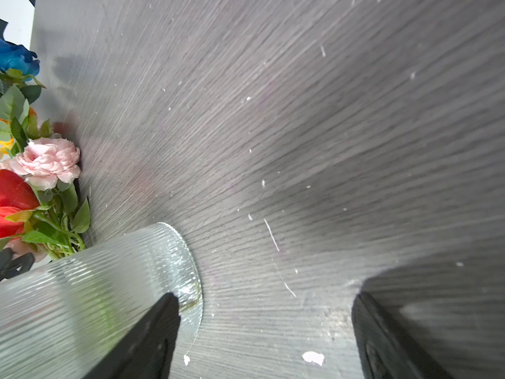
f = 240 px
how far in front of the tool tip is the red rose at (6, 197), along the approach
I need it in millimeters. Looks like 167 millimeters.
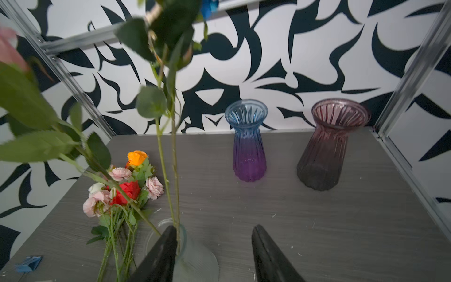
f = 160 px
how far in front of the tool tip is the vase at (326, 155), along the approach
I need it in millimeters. Looks like 247 millimeters.
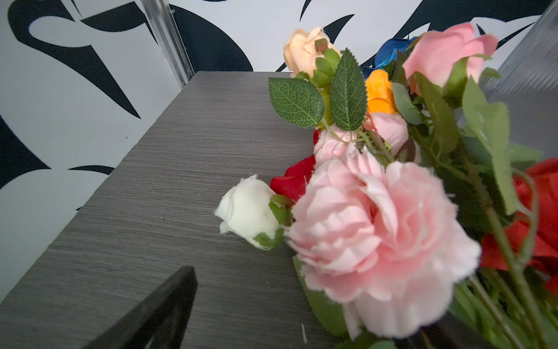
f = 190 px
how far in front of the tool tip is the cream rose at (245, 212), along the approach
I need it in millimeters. Looks like 54 millimeters.
